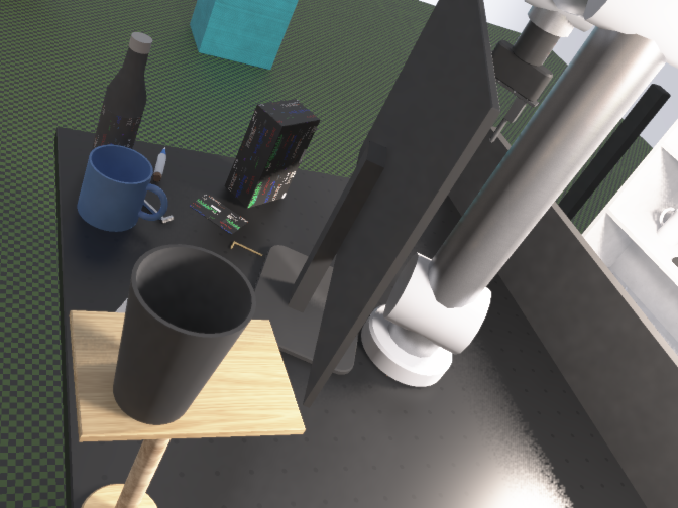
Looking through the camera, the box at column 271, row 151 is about 43.9 inches away.
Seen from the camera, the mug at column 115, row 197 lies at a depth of 37.9 inches.
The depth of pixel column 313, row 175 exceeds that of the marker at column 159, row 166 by 8.3 inches.
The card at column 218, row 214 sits 44.8 inches from the camera.
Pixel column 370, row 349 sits 40.4 inches from the camera.
